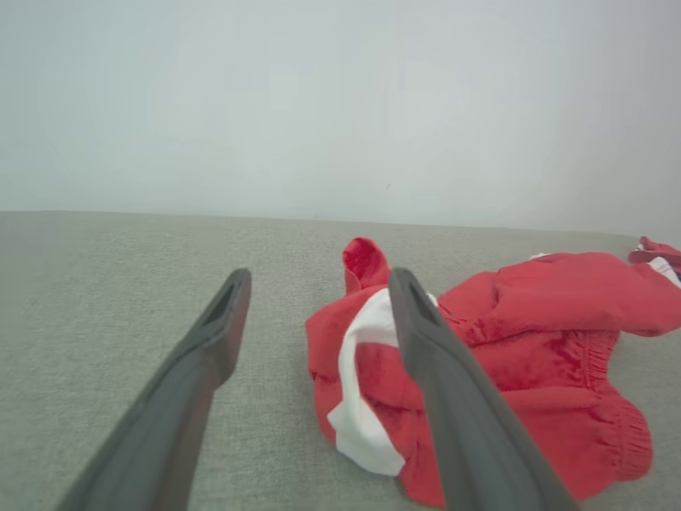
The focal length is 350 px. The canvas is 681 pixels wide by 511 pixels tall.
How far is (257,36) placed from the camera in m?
0.457

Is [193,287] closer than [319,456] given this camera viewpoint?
No

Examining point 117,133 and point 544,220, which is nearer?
point 117,133

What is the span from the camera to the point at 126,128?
47.3cm

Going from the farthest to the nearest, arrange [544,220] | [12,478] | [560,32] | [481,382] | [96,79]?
1. [544,220]
2. [560,32]
3. [96,79]
4. [12,478]
5. [481,382]

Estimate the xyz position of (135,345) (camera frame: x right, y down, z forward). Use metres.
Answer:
(-0.131, 0.058, 0.210)

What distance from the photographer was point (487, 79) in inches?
21.66

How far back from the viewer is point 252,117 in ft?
1.651

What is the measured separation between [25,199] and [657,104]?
1.073 metres

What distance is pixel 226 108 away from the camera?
49.0 centimetres

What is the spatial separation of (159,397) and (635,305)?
31.6cm

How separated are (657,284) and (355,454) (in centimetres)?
27.5

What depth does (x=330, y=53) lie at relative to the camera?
486 millimetres

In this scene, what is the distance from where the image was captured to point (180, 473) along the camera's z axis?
59mm

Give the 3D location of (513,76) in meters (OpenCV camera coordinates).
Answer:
(0.269, -0.279, 0.557)

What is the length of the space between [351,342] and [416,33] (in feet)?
1.651

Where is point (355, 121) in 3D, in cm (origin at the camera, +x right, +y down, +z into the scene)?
(2.3, -20.5, 53.8)

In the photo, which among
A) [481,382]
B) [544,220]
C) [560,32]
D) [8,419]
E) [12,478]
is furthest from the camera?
[544,220]

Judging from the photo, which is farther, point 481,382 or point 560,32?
point 560,32

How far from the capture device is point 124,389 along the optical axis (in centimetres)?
18.4

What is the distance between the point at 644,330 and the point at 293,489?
10.48 inches

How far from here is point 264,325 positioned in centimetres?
24.5

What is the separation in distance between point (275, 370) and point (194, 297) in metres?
0.093
